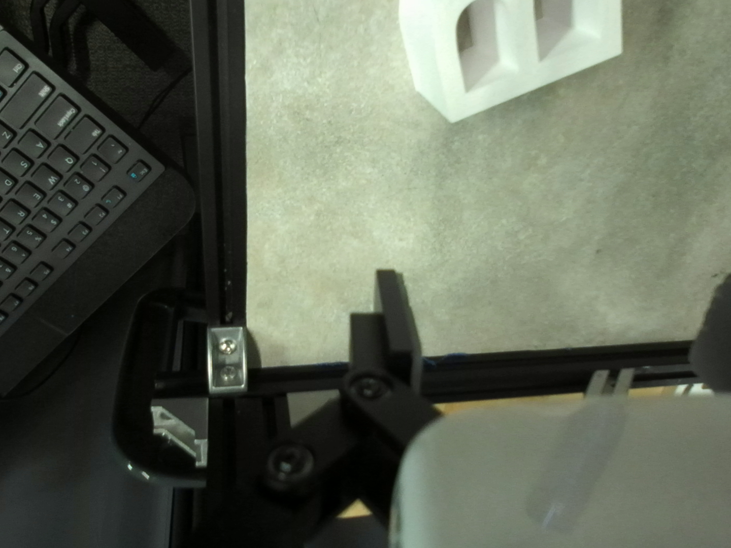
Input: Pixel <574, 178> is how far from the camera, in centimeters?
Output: 27.2 cm.
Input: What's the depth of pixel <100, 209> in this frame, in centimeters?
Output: 38.6 cm.
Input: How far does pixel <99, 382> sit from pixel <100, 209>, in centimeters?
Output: 48.4 cm.
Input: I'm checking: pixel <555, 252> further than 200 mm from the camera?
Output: Yes.
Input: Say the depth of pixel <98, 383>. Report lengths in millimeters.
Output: 773 mm.
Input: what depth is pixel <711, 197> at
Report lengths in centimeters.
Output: 29.9 cm.
